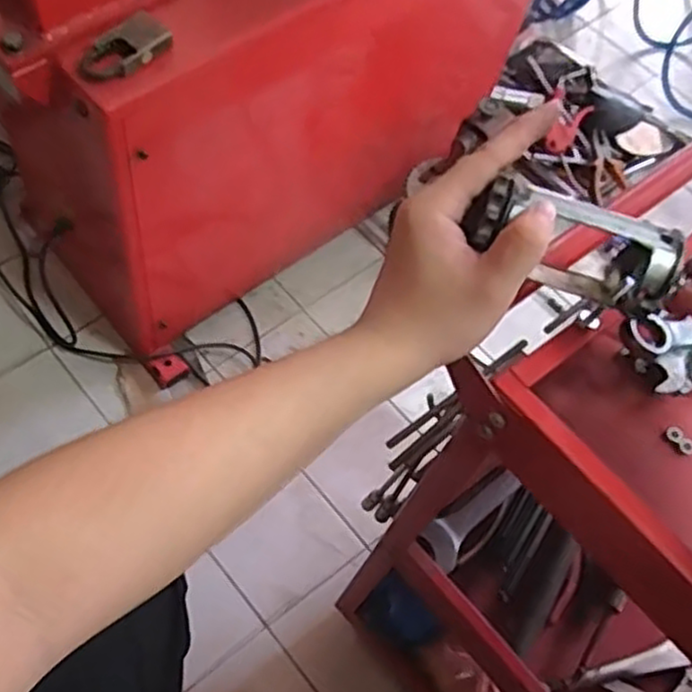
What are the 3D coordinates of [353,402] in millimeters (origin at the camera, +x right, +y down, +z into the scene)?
(3, 33, 406)

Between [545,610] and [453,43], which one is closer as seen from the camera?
[545,610]

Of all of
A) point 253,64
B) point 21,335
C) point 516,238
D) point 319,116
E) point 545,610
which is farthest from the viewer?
point 319,116

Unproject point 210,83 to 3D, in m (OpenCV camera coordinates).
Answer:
(-0.169, -0.312, 0.912)

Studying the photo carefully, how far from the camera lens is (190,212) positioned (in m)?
1.39

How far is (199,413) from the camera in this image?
0.36 m

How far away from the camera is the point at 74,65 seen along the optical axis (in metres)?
0.82

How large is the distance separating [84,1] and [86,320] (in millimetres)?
534

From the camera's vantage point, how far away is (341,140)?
1.43m

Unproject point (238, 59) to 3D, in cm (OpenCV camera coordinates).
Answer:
(-13.5, -34.0, 92.1)

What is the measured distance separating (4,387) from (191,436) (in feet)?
3.18

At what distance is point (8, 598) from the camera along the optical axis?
279 mm

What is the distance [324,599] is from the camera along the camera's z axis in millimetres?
1067

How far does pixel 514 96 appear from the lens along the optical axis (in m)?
1.65

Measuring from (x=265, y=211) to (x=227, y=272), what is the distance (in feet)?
0.47

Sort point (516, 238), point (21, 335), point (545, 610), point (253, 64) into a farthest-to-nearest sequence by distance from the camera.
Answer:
point (21, 335) > point (253, 64) > point (545, 610) > point (516, 238)

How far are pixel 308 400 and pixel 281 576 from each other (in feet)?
2.48

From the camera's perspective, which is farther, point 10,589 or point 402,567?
point 402,567

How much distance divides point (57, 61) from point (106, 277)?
376 millimetres

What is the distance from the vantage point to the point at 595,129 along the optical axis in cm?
157.2

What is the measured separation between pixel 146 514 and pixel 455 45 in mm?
1192

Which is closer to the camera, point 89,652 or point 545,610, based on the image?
point 89,652

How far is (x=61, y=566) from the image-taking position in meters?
0.30
